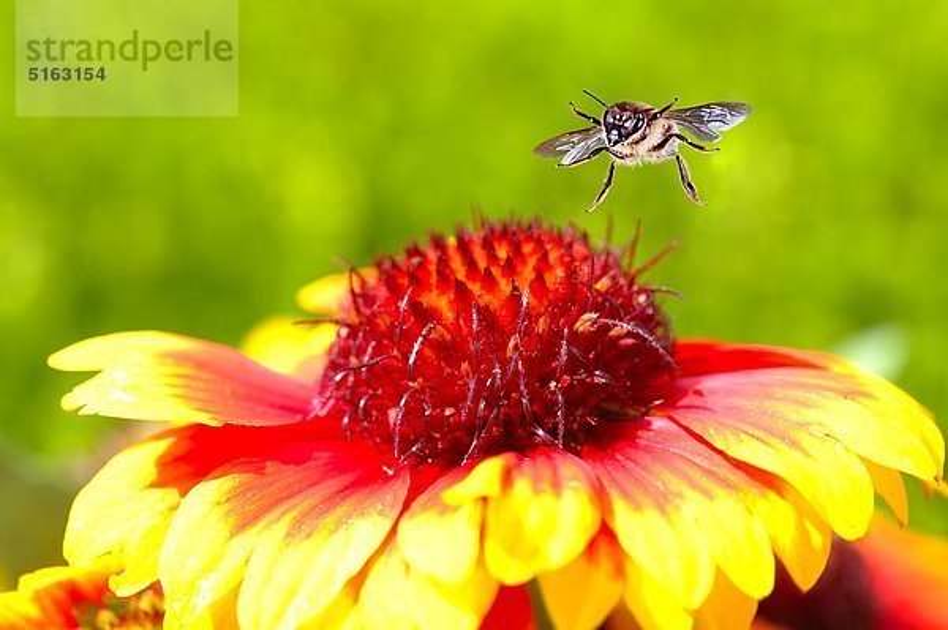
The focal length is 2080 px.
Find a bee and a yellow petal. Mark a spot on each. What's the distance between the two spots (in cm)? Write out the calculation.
Bee: at (643, 136), depth ≈ 16.8 cm
Yellow petal: at (179, 382), depth ≈ 17.5 cm
Gap across the image ≈ 4.3 cm
Depth gap = 17.5 - 16.8 = 0.7 cm
Distance = sqrt(gap across the image^2 + depth gap^2) = sqrt(4.3^2 + 0.7^2) = 4.4 cm
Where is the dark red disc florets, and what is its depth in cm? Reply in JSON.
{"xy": [496, 346], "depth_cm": 17.2}
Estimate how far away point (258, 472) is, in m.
0.166
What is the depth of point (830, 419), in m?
0.165
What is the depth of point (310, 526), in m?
0.158
